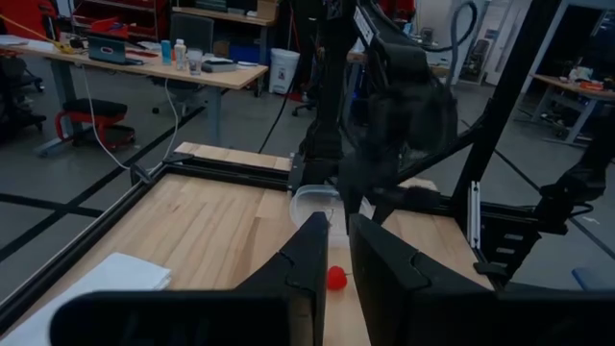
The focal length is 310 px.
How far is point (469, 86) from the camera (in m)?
5.598
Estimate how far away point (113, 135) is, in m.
2.554
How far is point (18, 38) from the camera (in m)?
2.083
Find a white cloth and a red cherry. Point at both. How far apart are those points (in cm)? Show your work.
White cloth: pixel (122, 273), depth: about 47.4 cm
Red cherry: pixel (336, 275), depth: about 52.4 cm
Gap across the image: about 33.4 cm
Depth gap = 52.4 - 47.4 = 5.0 cm
Total distance = sqrt(gap across the image^2 + depth gap^2) = sqrt(33.4^2 + 5.0^2) = 33.8 cm
